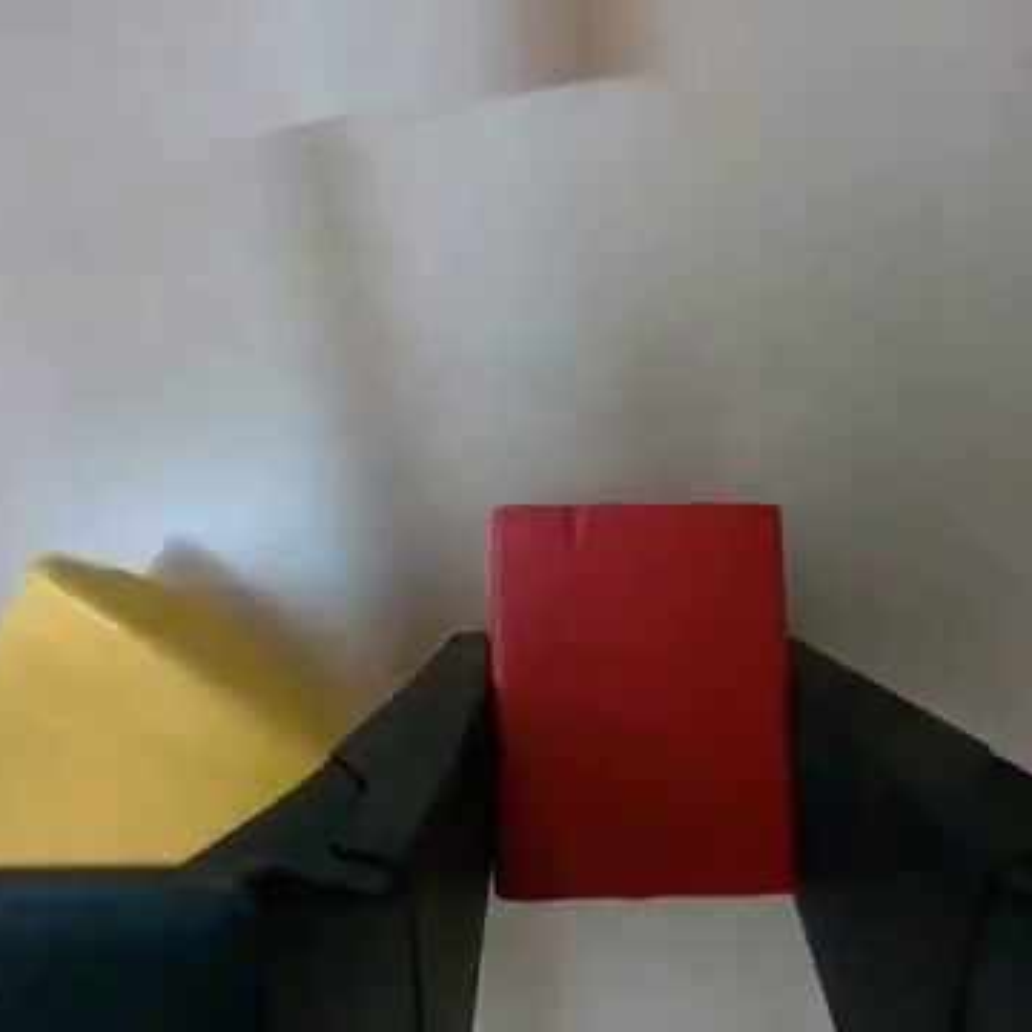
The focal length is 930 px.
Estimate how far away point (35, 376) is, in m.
0.11
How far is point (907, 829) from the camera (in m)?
0.07
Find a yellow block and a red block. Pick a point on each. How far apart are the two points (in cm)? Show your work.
Yellow block: at (124, 726), depth: about 9.0 cm
Red block: at (634, 586), depth: about 9.1 cm
Gap in the image plane: about 5.1 cm
Depth gap = 9.1 - 9.0 = 0.1 cm
Total distance = sqrt(gap in the image plane^2 + depth gap^2) = sqrt(5.1^2 + 0.1^2) = 5.1 cm
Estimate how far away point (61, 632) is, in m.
0.09
